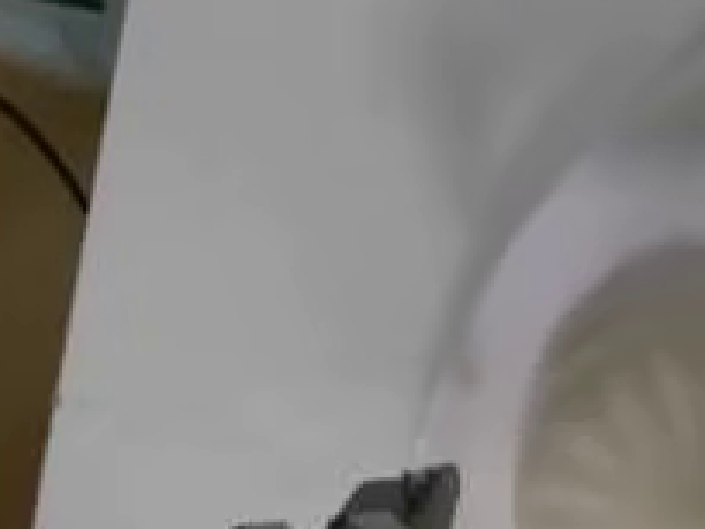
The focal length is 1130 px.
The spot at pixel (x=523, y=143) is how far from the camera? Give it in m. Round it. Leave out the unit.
0.27
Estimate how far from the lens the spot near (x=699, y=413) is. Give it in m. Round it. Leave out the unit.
0.21
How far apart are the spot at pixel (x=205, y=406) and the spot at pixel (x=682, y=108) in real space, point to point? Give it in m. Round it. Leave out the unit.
0.14
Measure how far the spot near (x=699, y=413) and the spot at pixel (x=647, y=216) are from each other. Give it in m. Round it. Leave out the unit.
0.05
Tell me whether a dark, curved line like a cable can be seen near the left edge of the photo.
Yes, it can.
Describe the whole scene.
A blurry close view shows a pale, flat surface with a round, white-rimmed object on the right that has something cream-coloured inside it. A dark grey piece, probably part of the gripper, pokes in at the bottom edge. On the left, beyond the edge of the surface, is a brown area with a thin dark curve across it.
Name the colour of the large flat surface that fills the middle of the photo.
The surface is a whitish grey.
